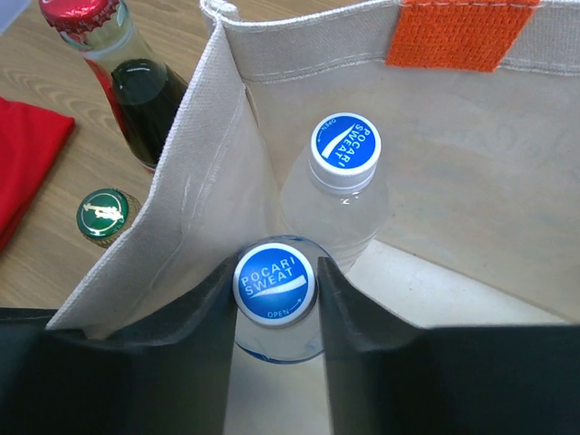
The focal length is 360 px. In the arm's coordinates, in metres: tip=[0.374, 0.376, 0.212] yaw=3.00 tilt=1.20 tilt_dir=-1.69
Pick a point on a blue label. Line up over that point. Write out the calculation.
Blue label: at (345, 138)
Going straight down, the gripper lands at: (277, 266)
Gap right in the picture ≈ 0.030 m
Gap up in the picture ≈ 0.051 m
Picture right, in the arm's axes = (cos(yaw), sin(yaw)) = (cos(3.00), sin(3.00)) = (-0.990, 0.141)
Picture up, in the arm's axes = (-sin(yaw), cos(yaw)) = (-0.141, -0.990)
Move = gap right * picture right + gap up * picture up = 0.030 * (-0.990, 0.141) + 0.051 * (-0.141, -0.990) = (-0.037, -0.046) m
Goal = tip + move = (0.374, 0.376) + (-0.037, -0.046) = (0.337, 0.330) m
Distance to move = sqrt((-0.037)^2 + (-0.046)^2) = 0.059 m
Lined up before the move (within 0.02 m)? 0.059 >= 0.02, so no
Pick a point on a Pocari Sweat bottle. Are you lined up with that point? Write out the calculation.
Pocari Sweat bottle: at (333, 197)
Going straight down, the gripper lands at: (277, 266)
Gap right in the picture ≈ 0.025 m
Gap up in the picture ≈ 0.034 m
Picture right, in the arm's axes = (cos(yaw), sin(yaw)) = (cos(3.00), sin(3.00)) = (-0.990, 0.141)
Picture up, in the arm's axes = (-sin(yaw), cos(yaw)) = (-0.141, -0.990)
Move = gap right * picture right + gap up * picture up = 0.025 * (-0.990, 0.141) + 0.034 * (-0.141, -0.990) = (-0.030, -0.030) m
Goal = tip + move = (0.374, 0.376) + (-0.030, -0.030) = (0.344, 0.346) m
Distance to move = sqrt((-0.030)^2 + (-0.030)^2) = 0.042 m
Lined up (within 0.02 m)? 0.042 >= 0.02, so no
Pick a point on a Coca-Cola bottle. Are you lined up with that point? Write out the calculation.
Coca-Cola bottle: at (143, 90)
Going straight down, the gripper lands at: (277, 266)
Gap right in the picture ≈ -0.065 m
Gap up in the picture ≈ 0.085 m
Picture right, in the arm's axes = (cos(yaw), sin(yaw)) = (cos(3.00), sin(3.00)) = (-0.990, 0.141)
Picture up, in the arm's axes = (-sin(yaw), cos(yaw)) = (-0.141, -0.990)
Move = gap right * picture right + gap up * picture up = -0.065 * (-0.990, 0.141) + 0.085 * (-0.141, -0.990) = (0.052, -0.093) m
Goal = tip + move = (0.374, 0.376) + (0.052, -0.093) = (0.426, 0.283) m
Distance to move = sqrt(0.052^2 + (-0.093)^2) = 0.107 m
Lined up (within 0.02 m)? 0.107 >= 0.02, so no
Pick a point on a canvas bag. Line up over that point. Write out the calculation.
Canvas bag: at (482, 159)
Going straight down, the gripper lands at: (277, 266)
Gap right in the picture ≈ 0.110 m
Gap up in the picture ≈ 0.064 m
Picture right, in the arm's axes = (cos(yaw), sin(yaw)) = (cos(3.00), sin(3.00)) = (-0.990, 0.141)
Picture up, in the arm's axes = (-sin(yaw), cos(yaw)) = (-0.141, -0.990)
Move = gap right * picture right + gap up * picture up = 0.110 * (-0.990, 0.141) + 0.064 * (-0.141, -0.990) = (-0.118, -0.048) m
Goal = tip + move = (0.374, 0.376) + (-0.118, -0.048) = (0.256, 0.328) m
Distance to move = sqrt((-0.118)^2 + (-0.048)^2) = 0.127 m
Lined up before the move (within 0.02 m)? 0.127 >= 0.02, so no
